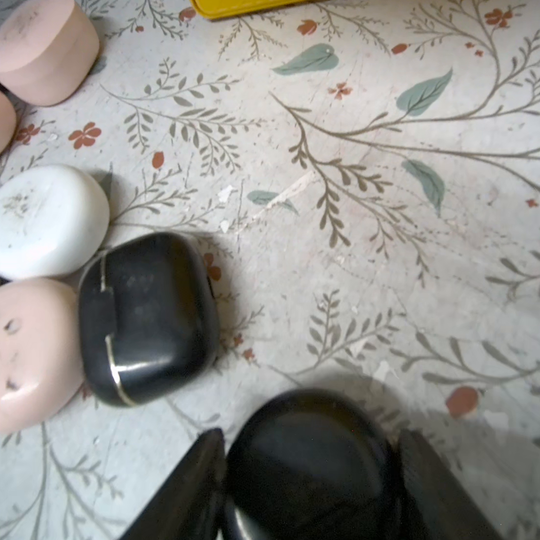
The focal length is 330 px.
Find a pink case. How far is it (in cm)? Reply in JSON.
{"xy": [7, 354], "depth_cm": 10.8}
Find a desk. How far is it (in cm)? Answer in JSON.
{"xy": [519, 259], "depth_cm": 11.9}
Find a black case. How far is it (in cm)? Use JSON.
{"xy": [306, 487], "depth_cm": 7.8}
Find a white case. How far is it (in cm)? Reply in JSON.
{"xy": [42, 220], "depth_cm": 12.7}
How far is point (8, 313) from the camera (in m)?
0.113
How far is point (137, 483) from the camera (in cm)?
10.8
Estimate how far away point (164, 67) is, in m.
0.184
